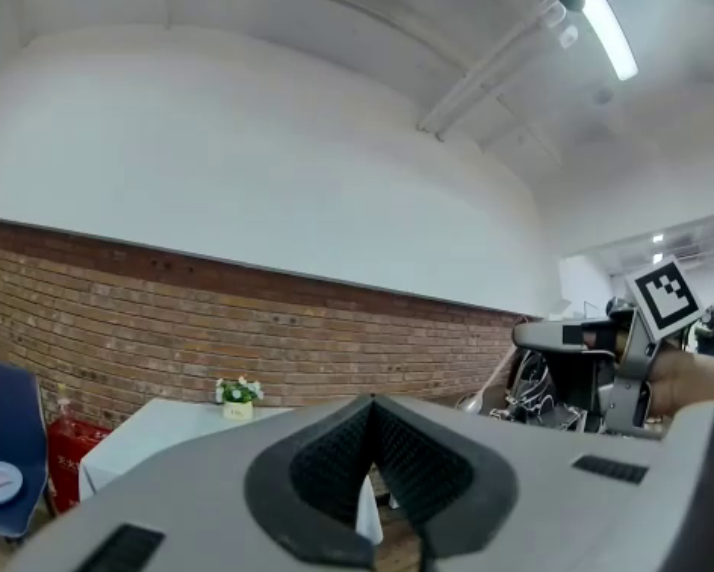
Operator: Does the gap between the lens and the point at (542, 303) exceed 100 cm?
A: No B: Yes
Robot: B
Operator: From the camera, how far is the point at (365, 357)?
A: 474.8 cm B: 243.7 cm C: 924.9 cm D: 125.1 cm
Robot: D
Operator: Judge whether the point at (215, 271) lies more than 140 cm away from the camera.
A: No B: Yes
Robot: A
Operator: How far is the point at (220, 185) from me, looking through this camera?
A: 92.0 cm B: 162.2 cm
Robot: A
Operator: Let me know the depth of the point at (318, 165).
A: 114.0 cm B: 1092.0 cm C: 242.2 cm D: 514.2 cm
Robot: A
